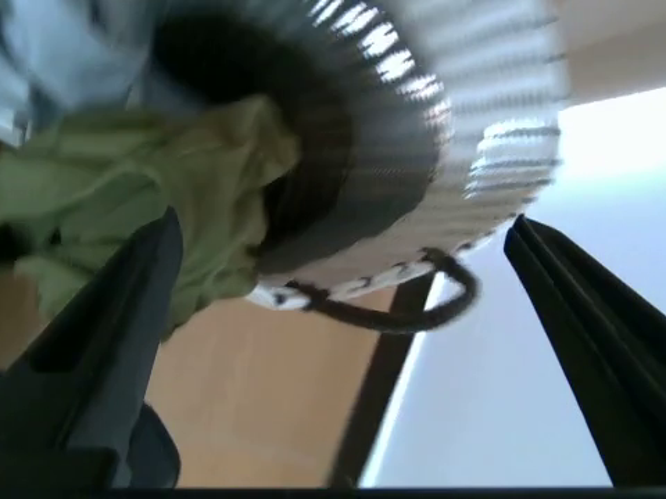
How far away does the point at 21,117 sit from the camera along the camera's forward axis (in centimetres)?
21.8

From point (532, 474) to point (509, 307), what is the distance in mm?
262

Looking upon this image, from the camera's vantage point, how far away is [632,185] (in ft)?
2.259

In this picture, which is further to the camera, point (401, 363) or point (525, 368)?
point (401, 363)

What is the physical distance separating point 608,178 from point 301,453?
0.739 m

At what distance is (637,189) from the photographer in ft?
2.234

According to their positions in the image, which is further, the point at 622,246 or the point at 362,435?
the point at 362,435

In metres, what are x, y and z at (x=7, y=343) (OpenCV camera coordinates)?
(-0.429, 0.124, 0.572)

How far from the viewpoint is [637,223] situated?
2.204 feet

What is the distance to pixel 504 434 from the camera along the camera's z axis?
0.734 m

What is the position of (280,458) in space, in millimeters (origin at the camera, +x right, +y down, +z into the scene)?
(-101, 405, 868)

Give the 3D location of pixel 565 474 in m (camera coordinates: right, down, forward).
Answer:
(0.328, 0.319, 0.646)

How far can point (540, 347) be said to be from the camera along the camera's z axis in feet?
2.410

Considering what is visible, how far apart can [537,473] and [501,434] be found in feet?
0.251

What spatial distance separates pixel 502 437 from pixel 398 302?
13.76 inches

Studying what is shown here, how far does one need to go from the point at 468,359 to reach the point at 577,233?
284 mm

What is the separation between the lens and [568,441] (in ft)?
2.163

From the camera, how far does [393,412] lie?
2.987 ft

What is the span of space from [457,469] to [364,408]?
228 mm

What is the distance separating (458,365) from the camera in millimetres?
838
